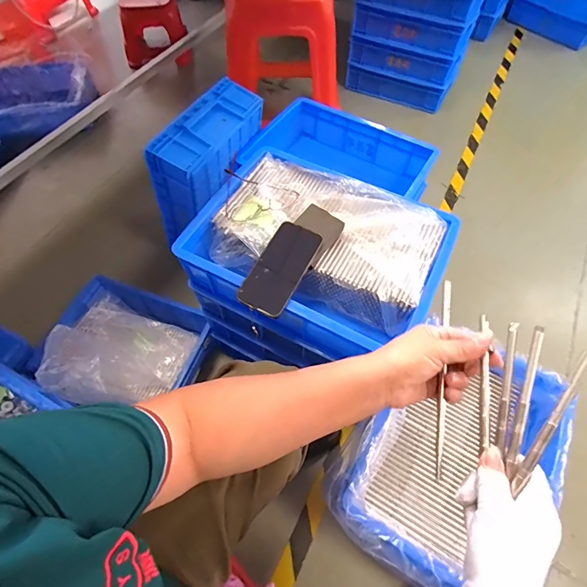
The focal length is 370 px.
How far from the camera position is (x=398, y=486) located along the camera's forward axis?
64.7cm

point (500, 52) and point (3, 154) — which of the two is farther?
point (500, 52)

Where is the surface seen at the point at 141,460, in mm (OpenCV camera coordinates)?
(-119, 130, 287)

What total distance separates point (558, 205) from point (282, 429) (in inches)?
52.76

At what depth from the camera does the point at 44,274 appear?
1.099 metres

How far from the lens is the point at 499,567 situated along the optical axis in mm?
293

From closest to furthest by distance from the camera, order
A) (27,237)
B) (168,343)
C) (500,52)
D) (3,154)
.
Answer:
(168,343) < (27,237) < (3,154) < (500,52)

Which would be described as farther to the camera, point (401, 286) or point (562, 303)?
point (562, 303)

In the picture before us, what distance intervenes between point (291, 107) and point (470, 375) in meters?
0.848

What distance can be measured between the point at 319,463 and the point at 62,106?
1.394m

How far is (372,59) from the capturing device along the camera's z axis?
1.416 metres

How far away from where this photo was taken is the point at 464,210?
1.207 meters

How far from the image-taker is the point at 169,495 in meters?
0.347

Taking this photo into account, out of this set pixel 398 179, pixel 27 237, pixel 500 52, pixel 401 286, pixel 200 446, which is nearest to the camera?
pixel 200 446

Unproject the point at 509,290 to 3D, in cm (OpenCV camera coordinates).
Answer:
(63.6, -0.8, 108.6)

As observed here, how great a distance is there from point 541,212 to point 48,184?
1609 mm

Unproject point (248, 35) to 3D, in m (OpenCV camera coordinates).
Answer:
(-0.139, -0.800, 1.141)

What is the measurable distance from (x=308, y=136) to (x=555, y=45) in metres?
1.470

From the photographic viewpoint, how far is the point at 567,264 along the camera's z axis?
1099mm

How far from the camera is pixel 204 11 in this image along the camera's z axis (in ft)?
7.196

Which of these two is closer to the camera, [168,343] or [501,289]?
[168,343]

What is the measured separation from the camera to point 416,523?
61.9cm

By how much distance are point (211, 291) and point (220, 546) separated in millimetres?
400
